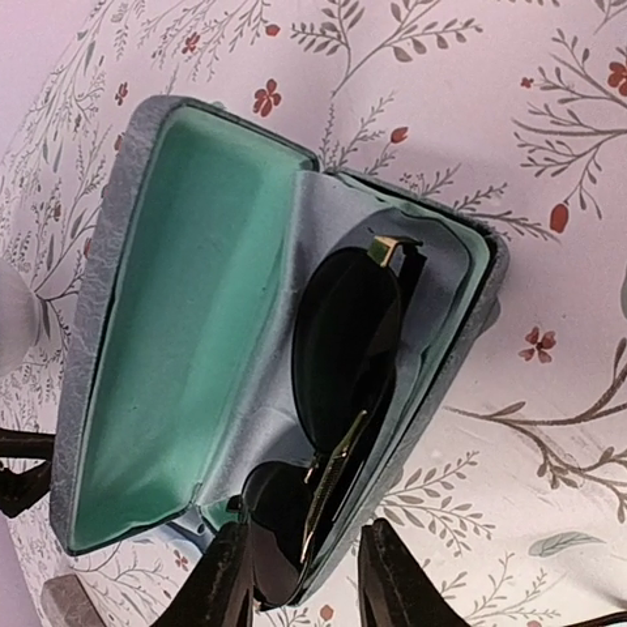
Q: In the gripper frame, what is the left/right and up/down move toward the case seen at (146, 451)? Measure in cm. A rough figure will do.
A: left by 6, down by 2
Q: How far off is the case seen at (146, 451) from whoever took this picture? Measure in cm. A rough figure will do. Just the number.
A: 15
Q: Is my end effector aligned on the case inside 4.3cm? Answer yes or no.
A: No
